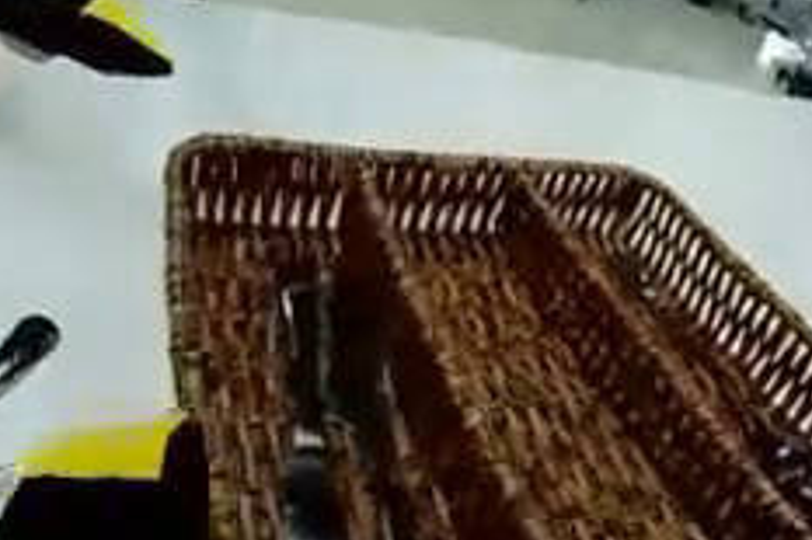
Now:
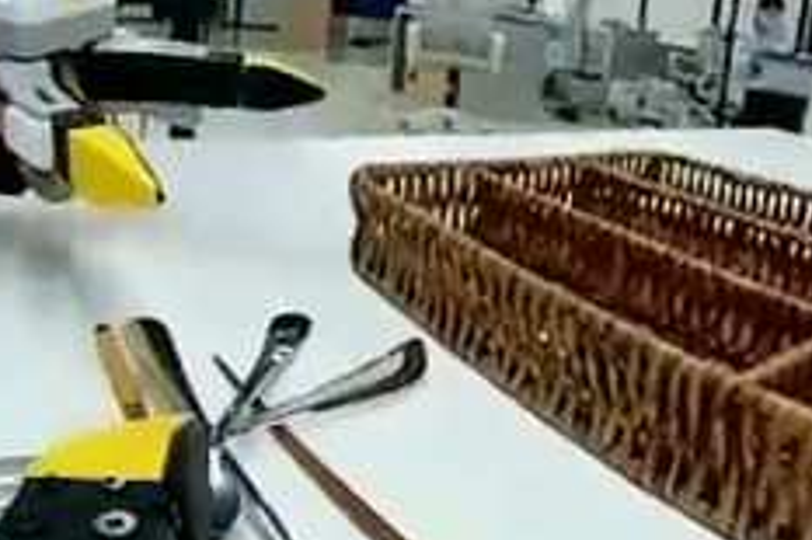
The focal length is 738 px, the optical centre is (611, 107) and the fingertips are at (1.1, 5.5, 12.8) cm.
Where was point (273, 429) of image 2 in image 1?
out of view
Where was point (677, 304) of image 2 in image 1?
[454, 538]
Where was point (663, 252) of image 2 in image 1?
[472, 430]
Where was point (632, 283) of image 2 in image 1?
[423, 457]
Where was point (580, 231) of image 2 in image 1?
[402, 332]
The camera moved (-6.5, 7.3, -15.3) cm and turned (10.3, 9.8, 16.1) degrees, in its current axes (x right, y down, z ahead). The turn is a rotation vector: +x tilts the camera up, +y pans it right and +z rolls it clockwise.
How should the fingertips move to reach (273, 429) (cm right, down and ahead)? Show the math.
In image 1: out of view, so can't triangulate
Estimated depth: about 21.2 cm
Right of the camera: about -11.4 cm
Down from the camera: about 10.9 cm
Offset = (right, down, depth) - fingertips = (-11.4, 10.9, 21.2) - (1.1, 5.5, 12.8) = (-12.5, 5.4, 8.4) cm
Is that point where the fingertips would close? no
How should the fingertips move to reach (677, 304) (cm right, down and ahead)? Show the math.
In image 1: (454, 538)
Lens distortion: noticeable, but triangulation still works here
With the camera's turn undone = (454, 538) rotated by (-10.3, -9.8, -16.1) degrees = (458, 815)
Parallax in y = 815 - 304 = 511 px
Pixels from centre = 815 - 107 = 708 px
Depth = (focal length * move down - pixels from centre * move ahead) / parallax = (738 * 7.3 - 708 * (-15.3)) / 511 = (5387.4 - (-10832.4)) / 511 = 16219.8 / 511 = 31.7 cm
Right of the camera: about 2.9 cm
Down from the camera: about 8.7 cm
Offset = (right, down, depth) - fingertips = (2.9, 8.7, 31.7) - (1.1, 5.5, 12.8) = (1.8, 3.2, 18.9) cm
Is that point where the fingertips would close? no
